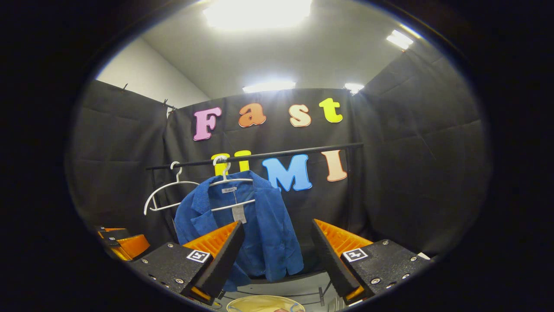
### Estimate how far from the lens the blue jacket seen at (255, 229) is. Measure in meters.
~0.448 m.

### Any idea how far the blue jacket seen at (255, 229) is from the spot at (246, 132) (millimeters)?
~831 mm.

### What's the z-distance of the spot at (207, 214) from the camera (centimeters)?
~31.2 cm.

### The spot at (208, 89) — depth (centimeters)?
~249.6 cm.

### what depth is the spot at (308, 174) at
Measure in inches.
~40.1 in.

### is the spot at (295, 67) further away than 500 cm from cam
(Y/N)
N.

